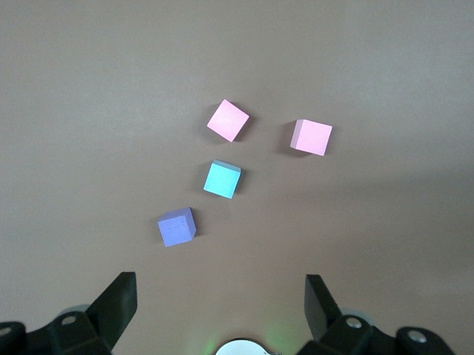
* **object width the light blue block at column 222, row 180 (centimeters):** 6.3
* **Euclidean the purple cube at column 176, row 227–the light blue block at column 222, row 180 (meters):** 0.143
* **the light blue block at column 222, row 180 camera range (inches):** 23.4
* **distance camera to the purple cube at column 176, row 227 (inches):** 24.2
